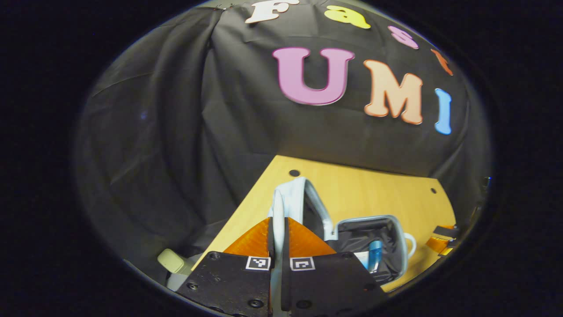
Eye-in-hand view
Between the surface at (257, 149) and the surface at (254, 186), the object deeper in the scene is the surface at (257, 149).
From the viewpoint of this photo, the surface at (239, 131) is 701 mm away.
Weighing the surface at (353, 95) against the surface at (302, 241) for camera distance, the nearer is the surface at (302, 241).
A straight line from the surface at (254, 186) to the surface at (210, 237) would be 596 mm long.
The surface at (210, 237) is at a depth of 710 mm.
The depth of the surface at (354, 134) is 547 mm.
